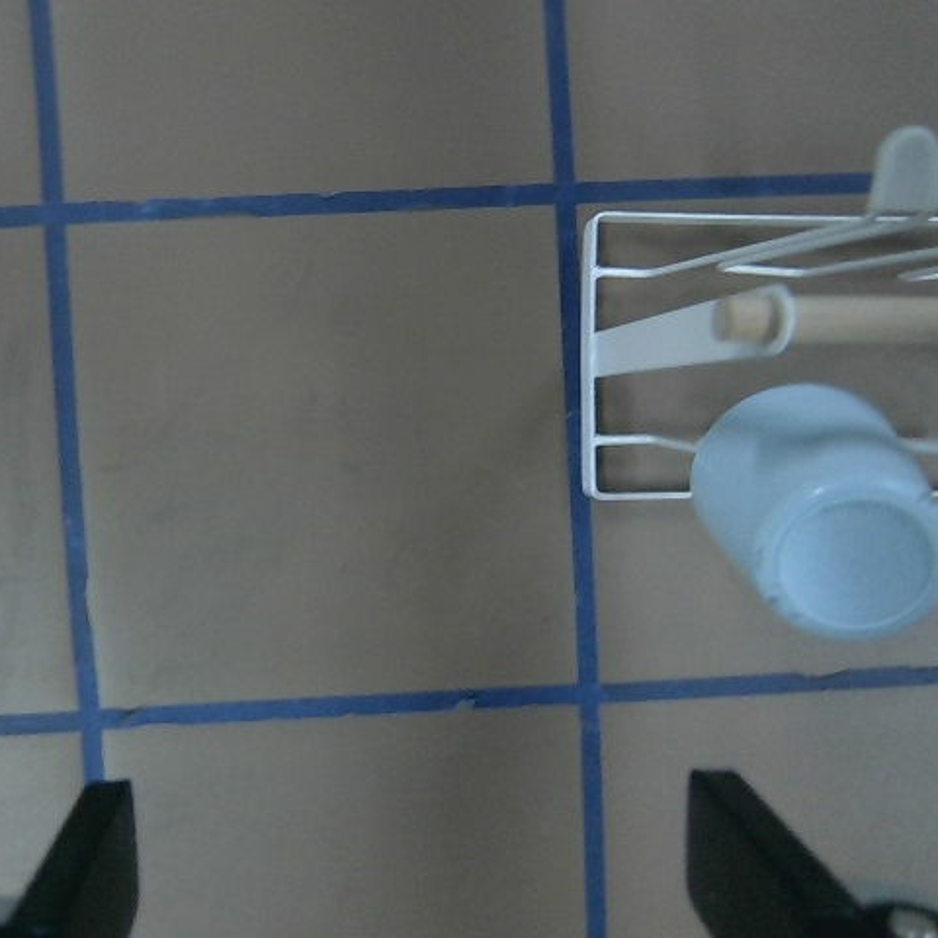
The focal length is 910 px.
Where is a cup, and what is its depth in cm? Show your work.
Location: (810, 489)
Edge pixels: (743, 571), (910, 455)
Size in the image = √((910 - 743)² + (571 - 455)²) = 203 px
Physical size ≈ 6.1 cm
Depth = focal length · physical size / size in the image = 910 · 6.1 / 203 = 27.3 cm
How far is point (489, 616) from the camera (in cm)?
43.3
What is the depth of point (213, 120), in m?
0.418
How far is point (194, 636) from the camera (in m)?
0.429
